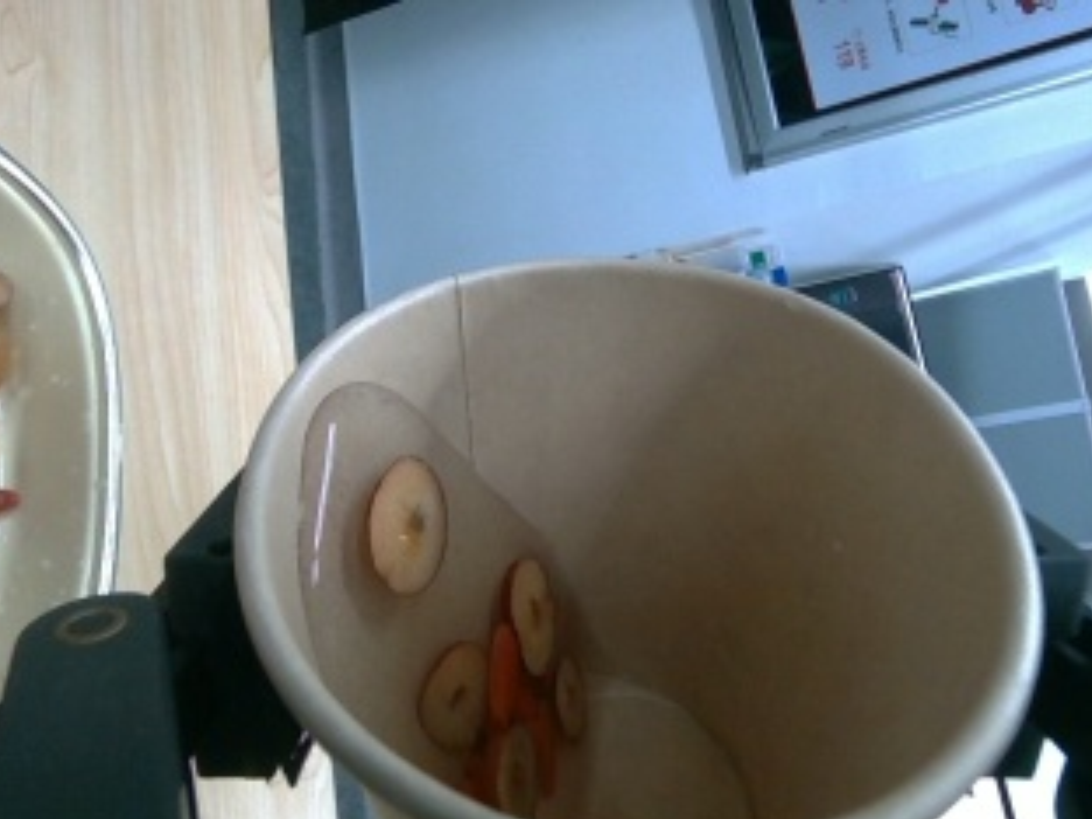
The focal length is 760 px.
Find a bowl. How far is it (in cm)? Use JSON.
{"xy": [680, 439], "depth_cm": 11.6}
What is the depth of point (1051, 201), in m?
1.439
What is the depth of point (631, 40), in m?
1.506
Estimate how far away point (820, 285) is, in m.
1.704
